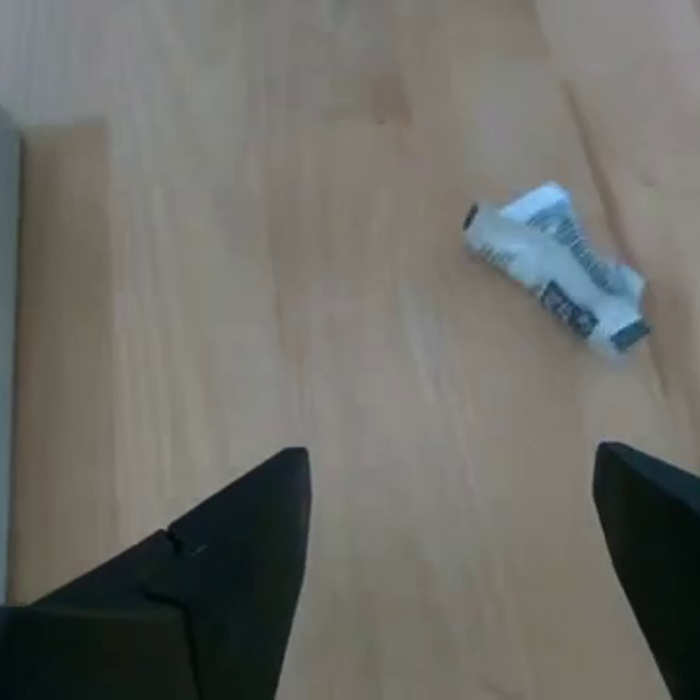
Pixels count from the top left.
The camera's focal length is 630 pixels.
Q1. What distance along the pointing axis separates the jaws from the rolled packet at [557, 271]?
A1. 64 millimeters

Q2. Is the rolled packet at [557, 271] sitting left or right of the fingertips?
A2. right

